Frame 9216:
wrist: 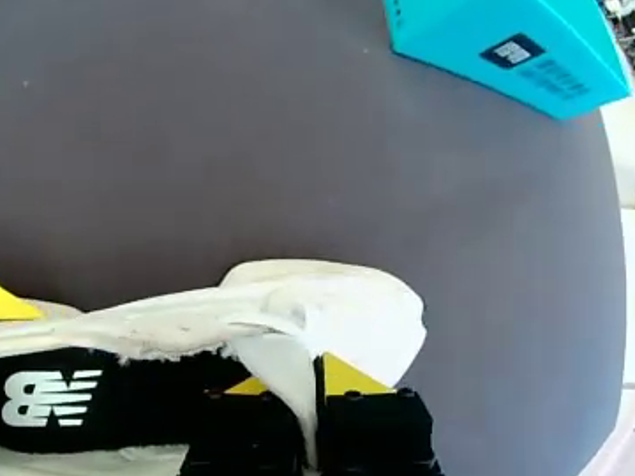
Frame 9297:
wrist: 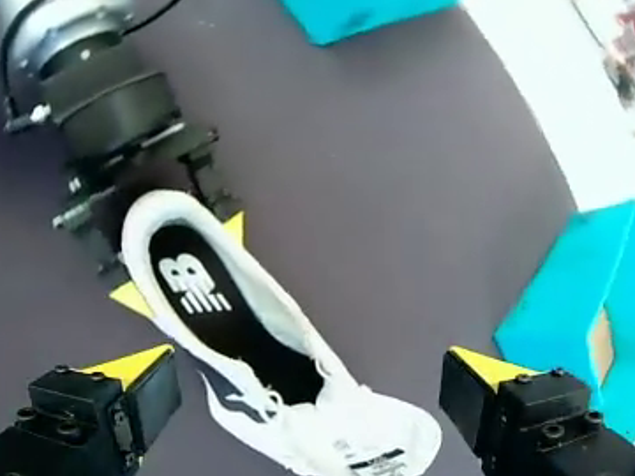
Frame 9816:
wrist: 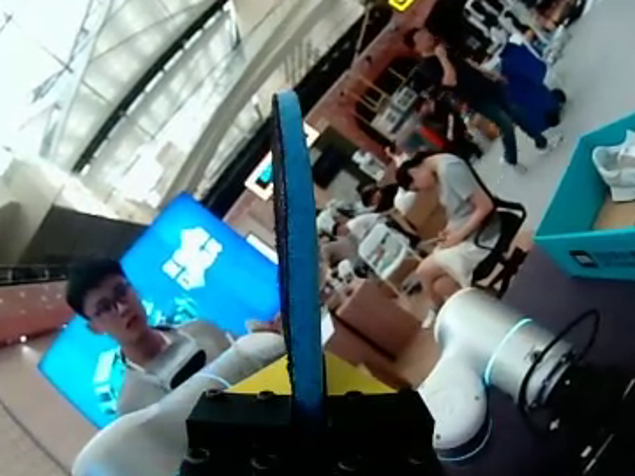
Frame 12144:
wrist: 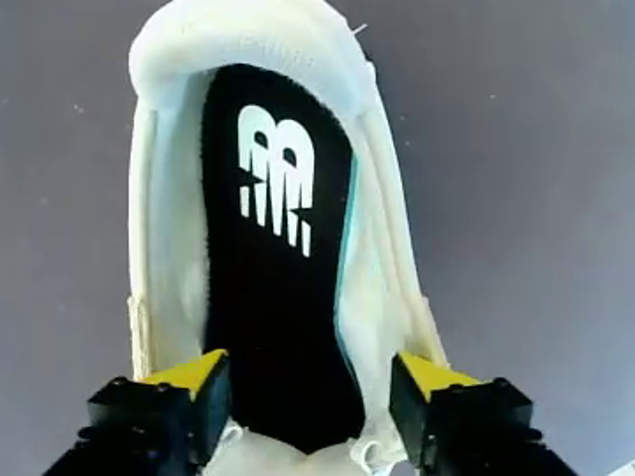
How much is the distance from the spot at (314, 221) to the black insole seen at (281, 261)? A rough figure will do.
2 cm
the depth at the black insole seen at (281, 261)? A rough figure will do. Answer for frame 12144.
15 cm
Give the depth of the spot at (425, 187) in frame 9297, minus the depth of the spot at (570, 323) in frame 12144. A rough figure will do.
18 cm
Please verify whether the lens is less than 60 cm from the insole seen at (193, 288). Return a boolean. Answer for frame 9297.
true
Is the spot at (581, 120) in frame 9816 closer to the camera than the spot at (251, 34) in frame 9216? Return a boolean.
false
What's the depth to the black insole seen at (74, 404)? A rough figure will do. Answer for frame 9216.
14 cm
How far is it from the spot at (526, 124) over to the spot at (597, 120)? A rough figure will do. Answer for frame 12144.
6 cm
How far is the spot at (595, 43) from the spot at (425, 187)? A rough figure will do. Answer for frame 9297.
423 cm
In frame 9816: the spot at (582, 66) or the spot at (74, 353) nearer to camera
the spot at (74, 353)
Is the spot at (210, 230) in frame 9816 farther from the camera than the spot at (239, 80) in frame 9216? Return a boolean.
true
